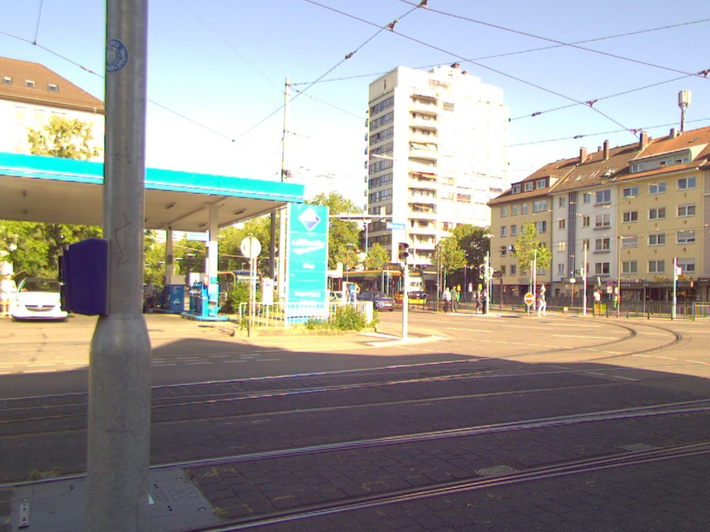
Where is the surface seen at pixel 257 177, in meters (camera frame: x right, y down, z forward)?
(-3.61, -3.17, 23.70)

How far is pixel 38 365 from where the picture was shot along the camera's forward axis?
11.4m

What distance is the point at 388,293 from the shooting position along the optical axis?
55605 millimetres

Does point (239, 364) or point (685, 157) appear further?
point (685, 157)

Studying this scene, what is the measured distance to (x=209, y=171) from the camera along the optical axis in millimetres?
22908

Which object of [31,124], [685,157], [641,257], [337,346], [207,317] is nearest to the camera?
[337,346]

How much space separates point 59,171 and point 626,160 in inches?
2548

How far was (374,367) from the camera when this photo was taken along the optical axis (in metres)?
10.5

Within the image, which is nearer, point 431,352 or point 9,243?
point 431,352

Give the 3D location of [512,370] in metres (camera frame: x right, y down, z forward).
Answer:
(2.61, 1.66, 10.09)

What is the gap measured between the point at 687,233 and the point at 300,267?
2380 inches

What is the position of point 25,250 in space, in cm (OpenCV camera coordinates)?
(-2563, -115, 5039)

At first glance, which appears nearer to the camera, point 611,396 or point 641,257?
point 611,396

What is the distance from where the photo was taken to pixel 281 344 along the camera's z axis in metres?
15.8

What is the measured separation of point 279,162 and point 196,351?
1976 centimetres

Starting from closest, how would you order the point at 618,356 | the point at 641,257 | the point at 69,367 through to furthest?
the point at 69,367
the point at 618,356
the point at 641,257

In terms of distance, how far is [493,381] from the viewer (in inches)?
352

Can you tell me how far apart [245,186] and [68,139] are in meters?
35.2

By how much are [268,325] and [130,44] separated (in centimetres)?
1686

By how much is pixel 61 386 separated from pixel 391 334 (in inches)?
445

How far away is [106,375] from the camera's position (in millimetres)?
9610

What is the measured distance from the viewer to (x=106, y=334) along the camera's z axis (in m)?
16.9

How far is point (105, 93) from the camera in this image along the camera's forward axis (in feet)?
5.69
